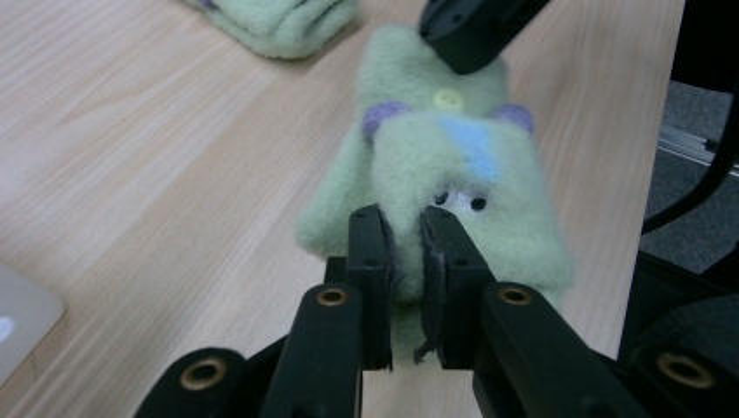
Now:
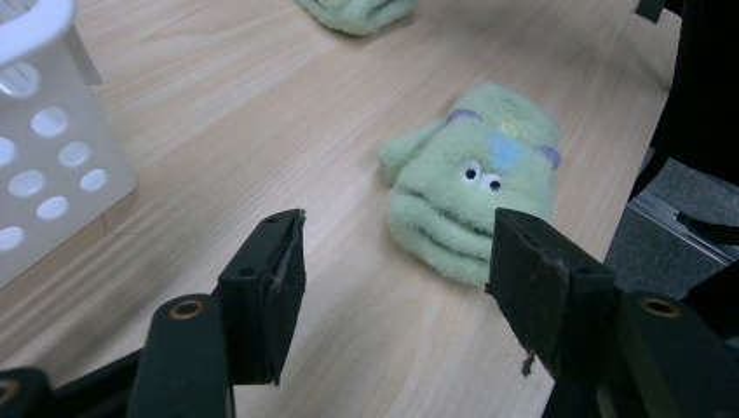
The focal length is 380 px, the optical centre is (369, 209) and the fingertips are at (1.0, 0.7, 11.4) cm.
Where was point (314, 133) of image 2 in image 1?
[266, 190]
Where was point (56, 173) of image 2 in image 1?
out of view
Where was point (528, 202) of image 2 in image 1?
[530, 221]
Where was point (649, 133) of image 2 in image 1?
[661, 93]
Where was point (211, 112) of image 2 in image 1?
[145, 193]
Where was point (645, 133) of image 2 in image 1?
[657, 93]
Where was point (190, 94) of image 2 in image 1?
[118, 177]
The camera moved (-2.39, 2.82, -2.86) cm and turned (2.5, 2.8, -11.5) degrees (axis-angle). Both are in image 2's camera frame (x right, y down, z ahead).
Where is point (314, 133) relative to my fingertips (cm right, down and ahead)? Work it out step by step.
Same point in image 1: (266, 190)
Lens distortion: small
With the camera's turn undone = (266, 190) rotated by (-2.5, -2.8, 11.5) degrees = (250, 184)
Parallax in x = 250 - 314 = -64 px
Pixels from centre = 250 - 369 = -119 px
Depth = (focal length · move right - pixels from centre · move ahead) / parallax = (380 · (-2.39) - (-119) · (-2.86)) / (-64) = (-908.2 - 340.34) / (-64) = -1248.54 / (-64) = 19.5 cm
Right of the camera = (x - centre x) · depth / focal length = (314 - 369) · 19.5 / 380 = -2.8 cm
Down from the camera = (y - centre y) · depth / focal length = (133 - 209) · 19.5 / 380 = -3.9 cm
Offset = (right, down, depth) - fingertips = (-2.8, -3.9, 19.5) - (1.0, 0.7, 11.4) = (-3.8, -4.6, 8.1) cm
Between the fingers? no
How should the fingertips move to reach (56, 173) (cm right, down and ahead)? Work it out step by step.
Same point in image 1: out of view, so can't triangulate
Estimated depth ≈ 11.9 cm
Right of the camera = (x - centre x) · depth / focal length = (56 - 369) · 11.9 / 380 = -9.8 cm
Down from the camera = (y - centre y) · depth / focal length = (173 - 209) · 11.9 / 380 = -1.1 cm
Offset = (right, down, depth) - fingertips = (-9.8, -1.1, 11.9) - (1.0, 0.7, 11.4) = (-10.8, -1.8, 0.5) cm
Between the fingers? no
